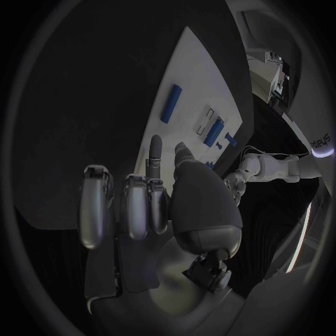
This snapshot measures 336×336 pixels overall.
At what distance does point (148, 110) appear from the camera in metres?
0.138

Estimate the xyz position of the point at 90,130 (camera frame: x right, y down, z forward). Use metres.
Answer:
(-0.112, -0.045, 0.110)

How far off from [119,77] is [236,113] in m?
0.359

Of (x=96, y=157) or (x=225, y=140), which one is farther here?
(x=225, y=140)

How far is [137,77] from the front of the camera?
100 millimetres

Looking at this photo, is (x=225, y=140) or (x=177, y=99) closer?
(x=177, y=99)

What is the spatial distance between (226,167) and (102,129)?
2.418ft

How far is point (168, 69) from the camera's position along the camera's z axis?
0.106 meters

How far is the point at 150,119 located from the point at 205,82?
0.392ft

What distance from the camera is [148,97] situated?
0.408ft

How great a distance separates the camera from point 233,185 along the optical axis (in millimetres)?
364

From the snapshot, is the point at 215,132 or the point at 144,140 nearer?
the point at 144,140

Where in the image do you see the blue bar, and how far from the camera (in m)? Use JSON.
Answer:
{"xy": [171, 102], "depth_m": 0.132}

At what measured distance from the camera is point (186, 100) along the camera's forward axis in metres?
0.152

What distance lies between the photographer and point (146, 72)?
3.95 inches

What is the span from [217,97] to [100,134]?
0.800 ft

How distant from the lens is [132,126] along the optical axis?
5.58 inches

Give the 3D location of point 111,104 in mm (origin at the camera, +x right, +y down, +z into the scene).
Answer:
(-74, -70, 105)
